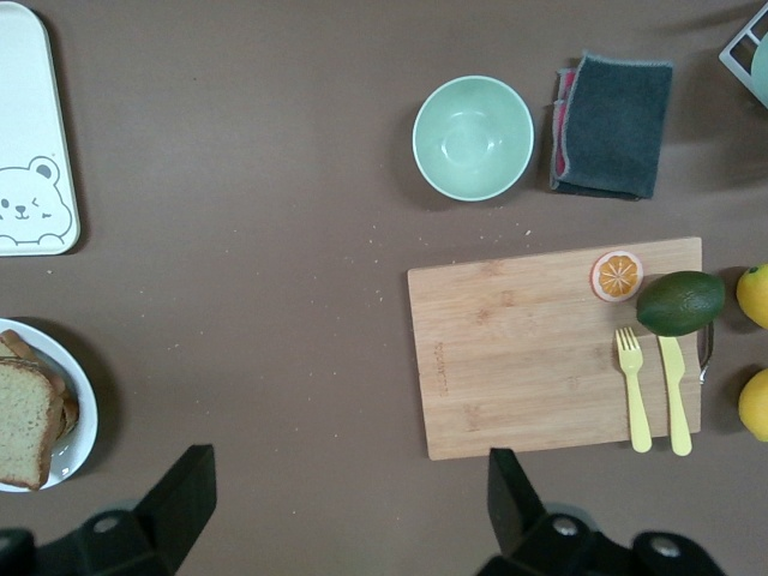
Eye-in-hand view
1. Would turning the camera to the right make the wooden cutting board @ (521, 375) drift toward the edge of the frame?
No.
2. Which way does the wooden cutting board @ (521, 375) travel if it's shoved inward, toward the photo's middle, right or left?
Left.
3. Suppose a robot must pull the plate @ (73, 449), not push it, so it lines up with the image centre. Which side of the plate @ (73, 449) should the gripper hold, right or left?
Right.
